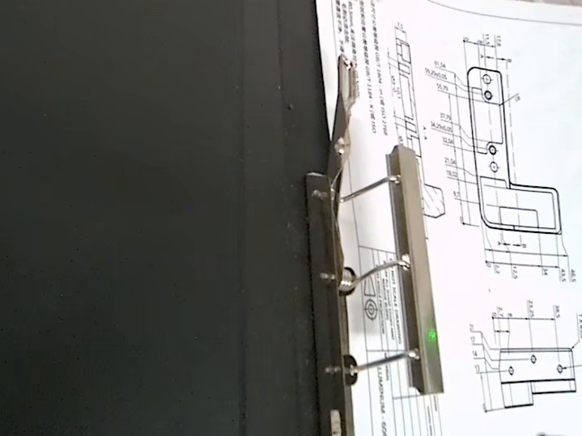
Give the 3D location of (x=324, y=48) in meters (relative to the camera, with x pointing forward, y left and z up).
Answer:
(0.193, -0.012, 0.058)

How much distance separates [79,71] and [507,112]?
0.745ft

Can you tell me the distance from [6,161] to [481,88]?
0.763 feet

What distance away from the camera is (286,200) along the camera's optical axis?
0.164 m

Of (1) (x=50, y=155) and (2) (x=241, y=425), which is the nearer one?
(1) (x=50, y=155)

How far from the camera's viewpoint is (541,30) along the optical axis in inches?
12.10

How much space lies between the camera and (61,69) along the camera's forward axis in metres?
0.120

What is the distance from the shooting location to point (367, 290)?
0.180 metres

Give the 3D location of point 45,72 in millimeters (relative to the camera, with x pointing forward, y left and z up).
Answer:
(117, 56, 31)

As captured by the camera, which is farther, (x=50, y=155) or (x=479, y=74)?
(x=479, y=74)

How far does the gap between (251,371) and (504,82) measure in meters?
0.215

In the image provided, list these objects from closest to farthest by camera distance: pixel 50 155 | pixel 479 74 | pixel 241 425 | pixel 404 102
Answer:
pixel 50 155, pixel 241 425, pixel 404 102, pixel 479 74

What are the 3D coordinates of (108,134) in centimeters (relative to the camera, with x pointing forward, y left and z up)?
(12.5, 4.4, 1.9)

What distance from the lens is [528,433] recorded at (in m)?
0.239

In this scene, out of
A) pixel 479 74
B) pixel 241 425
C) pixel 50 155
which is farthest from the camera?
pixel 479 74

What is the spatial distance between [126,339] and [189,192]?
0.038m

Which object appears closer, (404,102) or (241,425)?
(241,425)

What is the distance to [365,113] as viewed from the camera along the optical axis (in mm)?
203

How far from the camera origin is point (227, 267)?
14.3cm

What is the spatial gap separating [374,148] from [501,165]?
0.099m

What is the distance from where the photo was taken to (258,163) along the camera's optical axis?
158 mm

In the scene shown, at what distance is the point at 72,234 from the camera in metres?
0.115

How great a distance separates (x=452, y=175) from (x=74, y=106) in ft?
0.555
